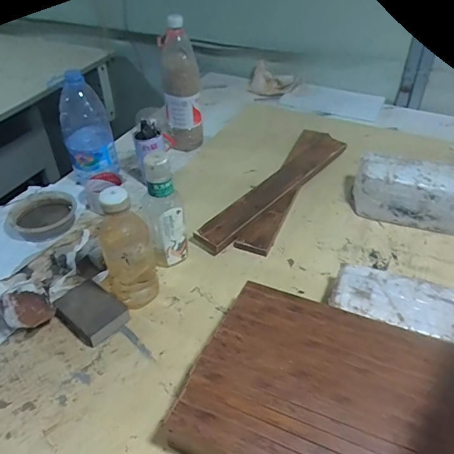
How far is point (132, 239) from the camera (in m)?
0.562
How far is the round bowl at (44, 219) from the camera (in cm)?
82.3
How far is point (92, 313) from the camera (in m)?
0.613
